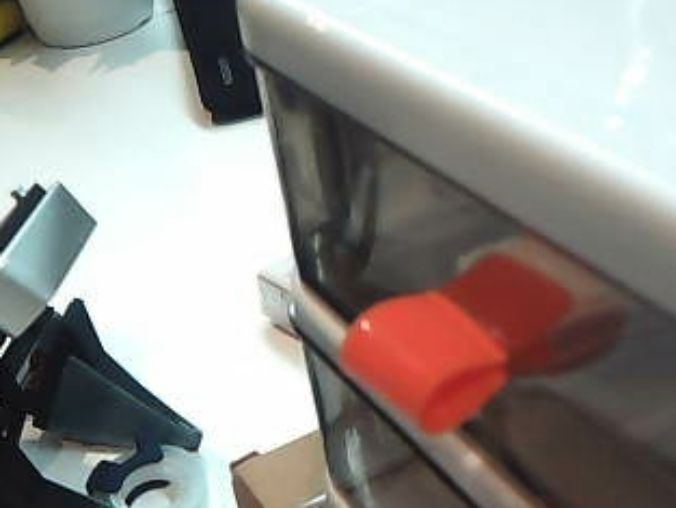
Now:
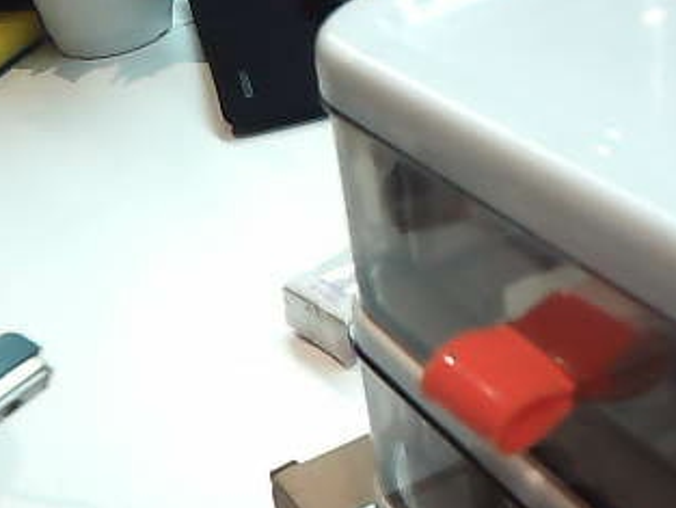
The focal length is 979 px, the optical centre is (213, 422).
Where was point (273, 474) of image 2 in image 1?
[233, 466]
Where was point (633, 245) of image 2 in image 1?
[558, 187]
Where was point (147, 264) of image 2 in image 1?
[122, 254]
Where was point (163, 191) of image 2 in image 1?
[140, 180]
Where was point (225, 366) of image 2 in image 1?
[199, 357]
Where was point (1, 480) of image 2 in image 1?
out of view
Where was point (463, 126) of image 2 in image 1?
[380, 65]
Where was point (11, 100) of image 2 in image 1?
out of view
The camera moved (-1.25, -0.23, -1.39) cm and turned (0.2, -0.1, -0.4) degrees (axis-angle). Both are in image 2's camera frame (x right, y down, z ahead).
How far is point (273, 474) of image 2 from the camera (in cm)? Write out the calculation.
Same point in image 1: (233, 466)
Lens distortion: small
With the camera's turn undone = (233, 466) rotated by (-0.2, 0.1, 0.4) degrees = (234, 470)
Parallax in x = 234 - 273 = -39 px
Pixels from centre = 234 - 213 = 21 px
Depth = (focal length * move right - pixels from centre * move ahead) / parallax = (979 * (-1.25) - 21 * (-1.39)) / (-39) = (-1223.75 - (-29.19)) / (-39) = -1194.56 / (-39) = 30.6 cm
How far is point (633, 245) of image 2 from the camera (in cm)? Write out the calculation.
Same point in image 1: (558, 187)
Lens distortion: small
With the camera's turn undone = (558, 187) rotated by (-0.2, 0.1, 0.4) degrees = (561, 193)
Parallax in x = 561 - 633 = -72 px
Pixels from centre = 561 - 213 = 348 px
Depth = (focal length * move right - pixels from centre * move ahead) / parallax = (979 * (-1.25) - 348 * (-1.39)) / (-72) = (-1223.75 - (-483.72)) / (-72) = -740.03 / (-72) = 10.3 cm
